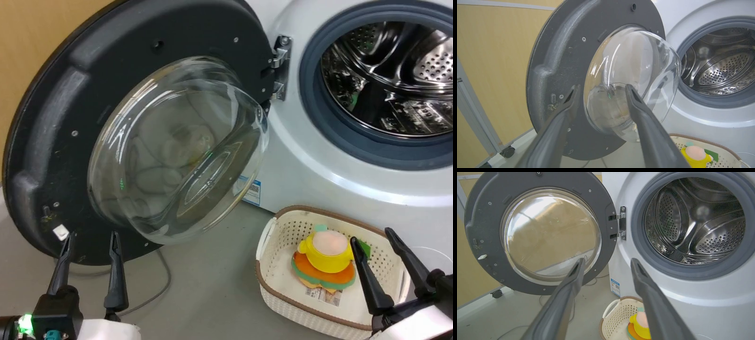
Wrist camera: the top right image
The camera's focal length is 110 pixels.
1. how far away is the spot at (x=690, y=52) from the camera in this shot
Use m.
0.732 meters
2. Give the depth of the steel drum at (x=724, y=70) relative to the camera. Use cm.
66.9 centimeters
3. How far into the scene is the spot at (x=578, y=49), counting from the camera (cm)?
20.4 centimeters
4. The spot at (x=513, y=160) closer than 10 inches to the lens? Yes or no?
No
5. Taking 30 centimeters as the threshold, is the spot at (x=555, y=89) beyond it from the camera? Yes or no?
No
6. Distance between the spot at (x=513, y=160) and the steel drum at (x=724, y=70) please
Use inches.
53.5 inches
